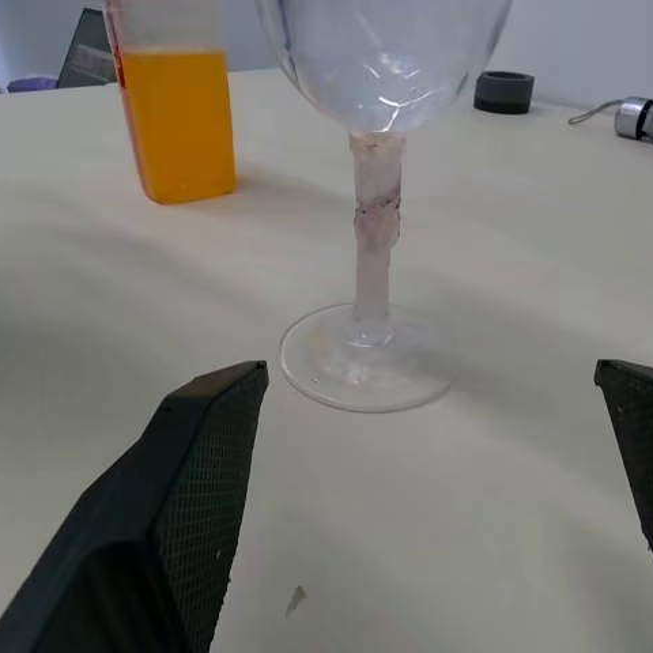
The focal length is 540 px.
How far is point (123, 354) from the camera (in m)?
0.195
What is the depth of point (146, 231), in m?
0.291
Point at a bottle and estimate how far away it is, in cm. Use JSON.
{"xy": [169, 44], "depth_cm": 28.7}
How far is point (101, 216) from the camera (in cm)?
30.7
